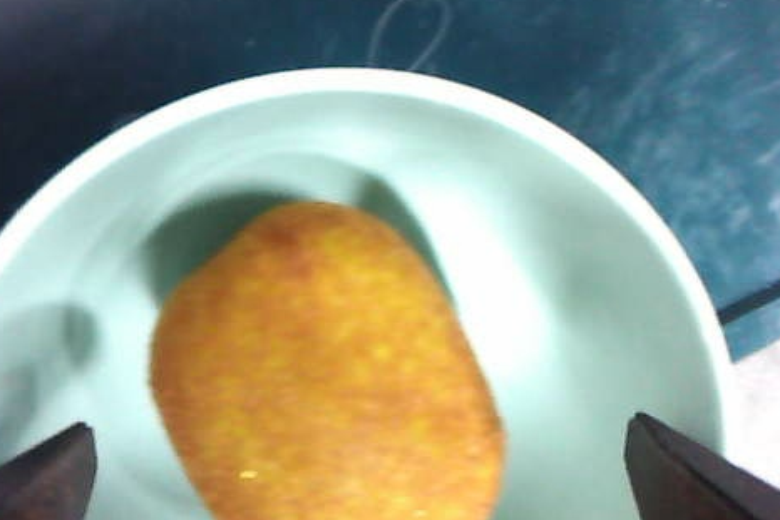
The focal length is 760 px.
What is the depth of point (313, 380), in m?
0.12
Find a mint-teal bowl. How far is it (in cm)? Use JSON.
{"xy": [603, 275], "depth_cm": 13.5}
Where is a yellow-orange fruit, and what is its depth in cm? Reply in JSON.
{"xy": [327, 397], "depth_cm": 12.3}
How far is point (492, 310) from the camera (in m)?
0.17
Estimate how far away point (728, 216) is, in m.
0.18
